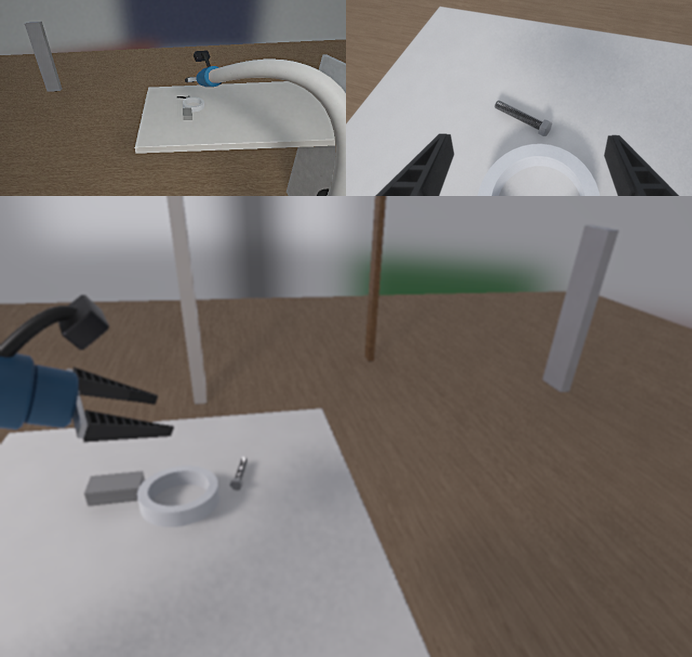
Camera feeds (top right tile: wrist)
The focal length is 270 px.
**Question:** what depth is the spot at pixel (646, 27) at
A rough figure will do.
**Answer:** 1624 mm.

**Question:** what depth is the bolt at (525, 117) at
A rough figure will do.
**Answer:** 272 mm.

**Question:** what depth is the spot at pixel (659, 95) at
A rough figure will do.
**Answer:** 283 mm.

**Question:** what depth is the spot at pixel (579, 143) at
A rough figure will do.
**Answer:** 261 mm.

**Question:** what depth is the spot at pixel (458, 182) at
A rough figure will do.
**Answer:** 252 mm.

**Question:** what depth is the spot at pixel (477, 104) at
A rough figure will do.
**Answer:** 302 mm.

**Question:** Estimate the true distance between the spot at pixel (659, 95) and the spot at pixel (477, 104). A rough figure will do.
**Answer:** 202 mm.

